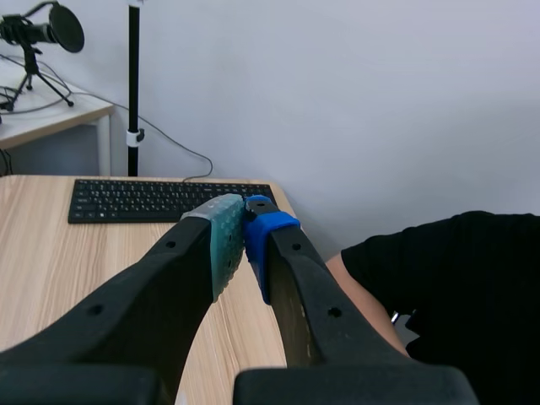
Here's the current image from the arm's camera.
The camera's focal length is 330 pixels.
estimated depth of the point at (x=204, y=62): 77.0 cm
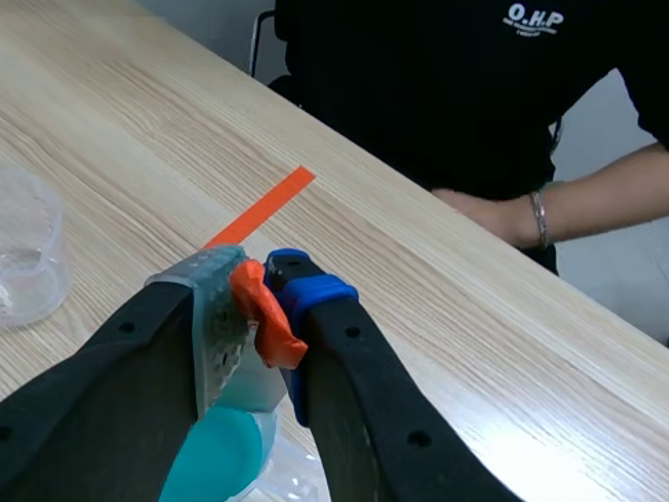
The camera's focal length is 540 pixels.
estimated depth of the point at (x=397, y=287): 47.0 cm
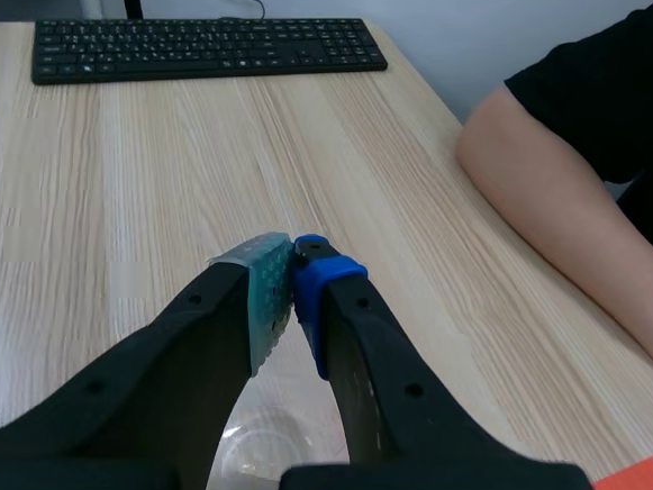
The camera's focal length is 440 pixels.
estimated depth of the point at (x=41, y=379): 27.8 cm
